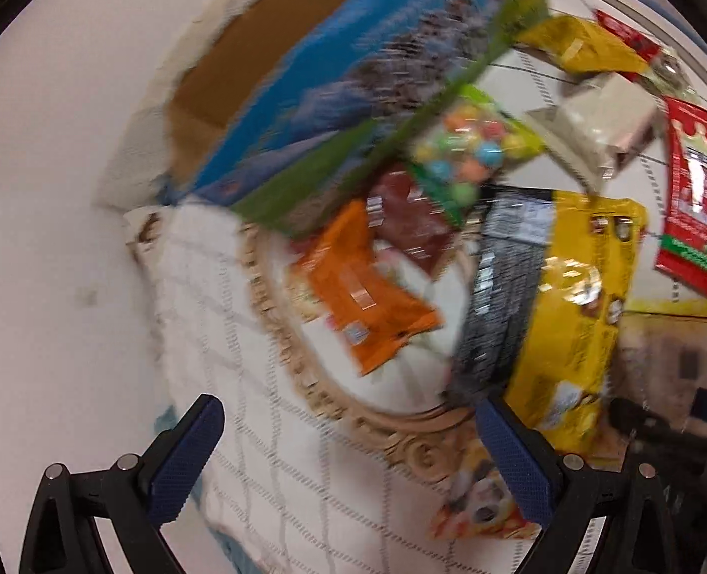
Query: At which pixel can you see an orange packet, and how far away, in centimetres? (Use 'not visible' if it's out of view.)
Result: (372, 287), 18.7 cm
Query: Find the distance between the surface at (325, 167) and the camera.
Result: 16.3 cm
